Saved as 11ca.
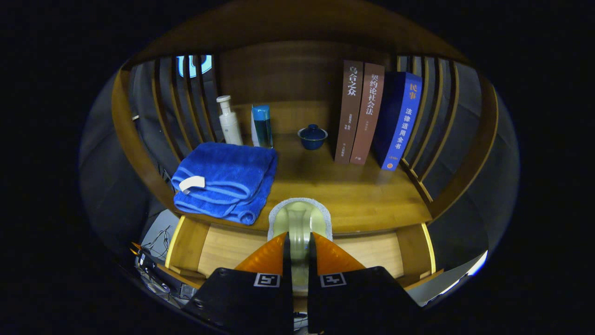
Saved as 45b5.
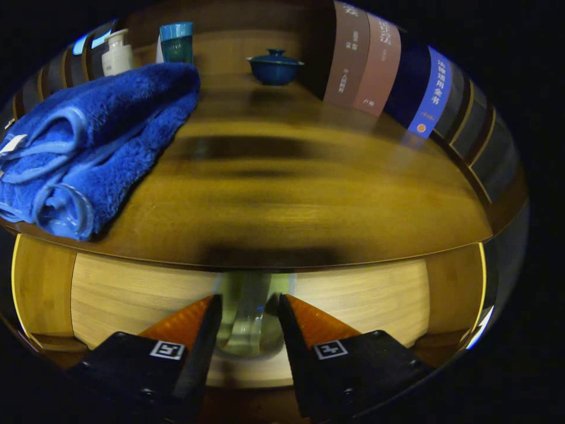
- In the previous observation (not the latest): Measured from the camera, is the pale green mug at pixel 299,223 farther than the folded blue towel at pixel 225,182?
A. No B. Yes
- A
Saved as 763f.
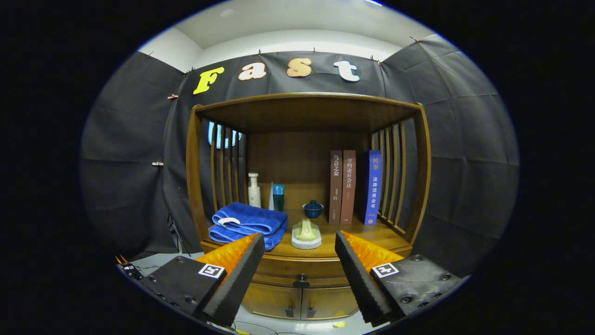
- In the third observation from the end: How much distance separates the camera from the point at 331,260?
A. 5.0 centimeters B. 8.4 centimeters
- B
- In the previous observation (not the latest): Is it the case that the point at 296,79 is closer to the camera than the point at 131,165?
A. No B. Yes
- A
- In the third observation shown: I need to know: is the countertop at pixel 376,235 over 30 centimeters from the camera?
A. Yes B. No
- A
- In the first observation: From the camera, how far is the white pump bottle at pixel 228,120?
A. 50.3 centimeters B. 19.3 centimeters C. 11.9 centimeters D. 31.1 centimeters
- D
